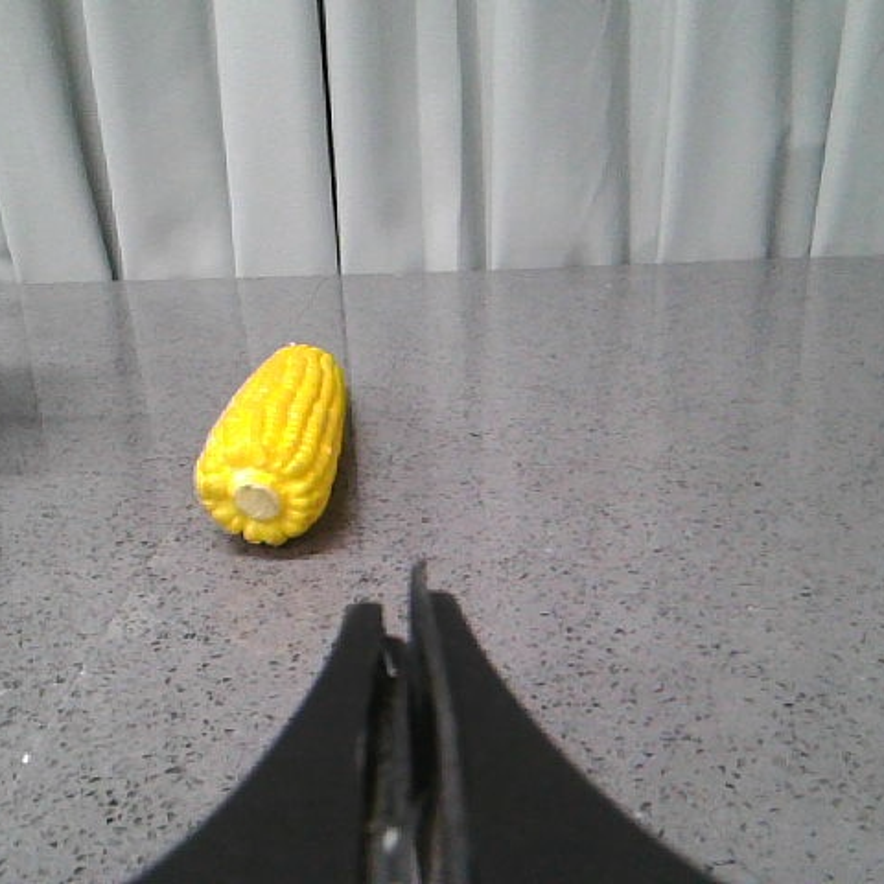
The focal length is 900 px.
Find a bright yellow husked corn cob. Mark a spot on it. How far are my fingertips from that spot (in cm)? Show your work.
Where the fingertips would meet: pixel (409, 669), depth: about 11.7 cm
Bright yellow husked corn cob: pixel (267, 461), depth: about 32.7 cm
Forward = object depth - fingertip depth = 32.7 - 11.7 = 21.0 cm
Right of the fingertips: about -4.6 cm
Down from the fingertips: about -1.7 cm
Straight-line distance = sqrt(forward^2 + right^2 + down^2) = sqrt(21.0^2 + (-4.6)^2 + (-1.7)^2) = 21.6 cm
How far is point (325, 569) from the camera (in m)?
0.331
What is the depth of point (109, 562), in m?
0.343
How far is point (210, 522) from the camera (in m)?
0.369
